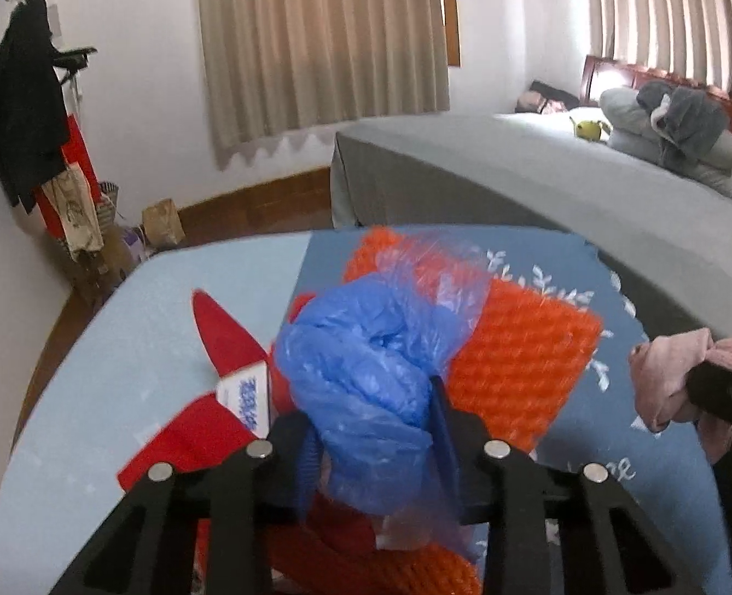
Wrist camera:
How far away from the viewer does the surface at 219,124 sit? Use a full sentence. The picture puts the surface at 219,124 at a depth of 157.7 cm.
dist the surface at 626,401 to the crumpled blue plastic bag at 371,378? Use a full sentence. Taking depth into account, the surface at 626,401 and the crumpled blue plastic bag at 371,378 are 19.7 cm apart.
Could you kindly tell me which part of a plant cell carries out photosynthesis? Photosynthesis takes place in the chloroplasts.
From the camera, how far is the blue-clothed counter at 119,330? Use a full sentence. The blue-clothed counter at 119,330 has a depth from the camera of 29.1 cm.
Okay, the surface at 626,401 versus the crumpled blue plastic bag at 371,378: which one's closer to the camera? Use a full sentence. Between the surface at 626,401 and the crumpled blue plastic bag at 371,378, the lens is nearest to the crumpled blue plastic bag at 371,378.
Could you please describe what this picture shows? A black gripper holds a crumpled, translucent blue bag above a blue-covered surface with red and orange cloths on it, in a room with a bed and closed curtains behind.
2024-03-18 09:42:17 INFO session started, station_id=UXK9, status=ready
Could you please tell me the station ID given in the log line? The station ID is UXK9.
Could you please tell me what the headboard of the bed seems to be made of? Dark reddish-brown wood.
